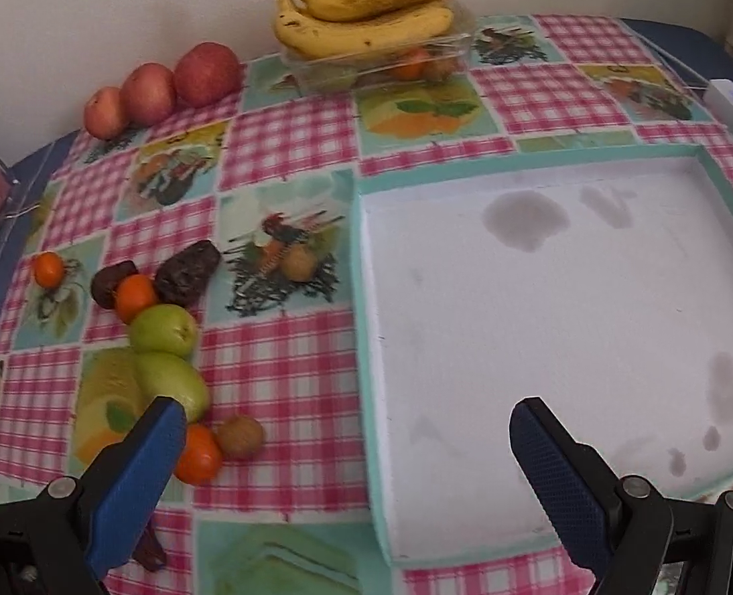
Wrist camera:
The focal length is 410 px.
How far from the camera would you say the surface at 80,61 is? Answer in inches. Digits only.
15.9
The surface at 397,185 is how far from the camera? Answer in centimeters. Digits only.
27.3
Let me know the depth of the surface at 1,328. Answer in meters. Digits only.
0.316
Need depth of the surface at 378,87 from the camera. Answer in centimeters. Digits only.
37.0
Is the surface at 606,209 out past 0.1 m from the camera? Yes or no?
yes
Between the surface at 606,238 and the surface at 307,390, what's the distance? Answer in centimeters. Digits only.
22.1
